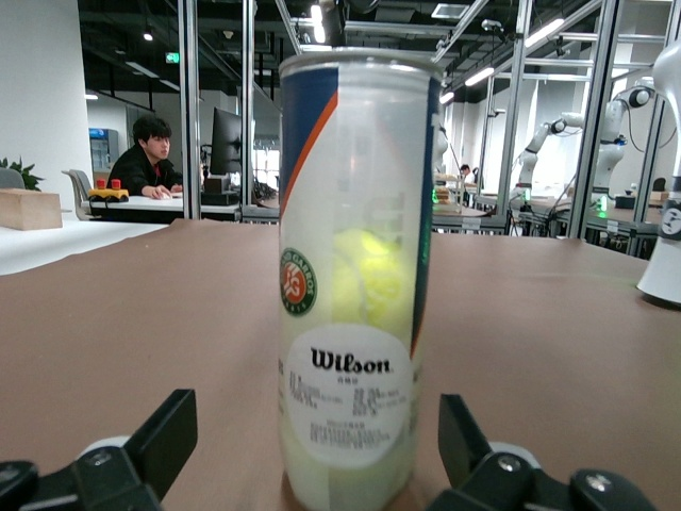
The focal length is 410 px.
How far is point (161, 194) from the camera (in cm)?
211.9
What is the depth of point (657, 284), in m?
0.592
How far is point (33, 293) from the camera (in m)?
0.526
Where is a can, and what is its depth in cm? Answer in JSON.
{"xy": [360, 119], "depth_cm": 15.8}
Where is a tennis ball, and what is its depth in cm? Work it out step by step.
Pixel: (372, 282)
Endpoints: (371, 324), (375, 235)
Size in pixels = sqrt((375 - 371)**2 + (324 - 235)**2) = 89 px
Physical size ~ 3.8 cm
Depth = focal length * physical size / size in pixels = 410 * 3.8 / 89 = 17.5 cm
